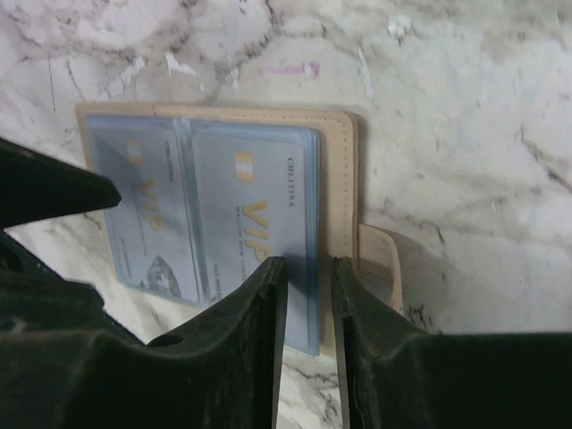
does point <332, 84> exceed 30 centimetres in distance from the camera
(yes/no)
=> no
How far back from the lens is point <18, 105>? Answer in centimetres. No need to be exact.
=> 25 centimetres
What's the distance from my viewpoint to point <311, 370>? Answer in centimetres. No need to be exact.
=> 18 centimetres
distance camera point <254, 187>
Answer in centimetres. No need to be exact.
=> 16 centimetres
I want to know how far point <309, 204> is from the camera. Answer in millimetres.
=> 143 millimetres
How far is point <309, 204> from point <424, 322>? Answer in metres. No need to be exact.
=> 0.06 metres
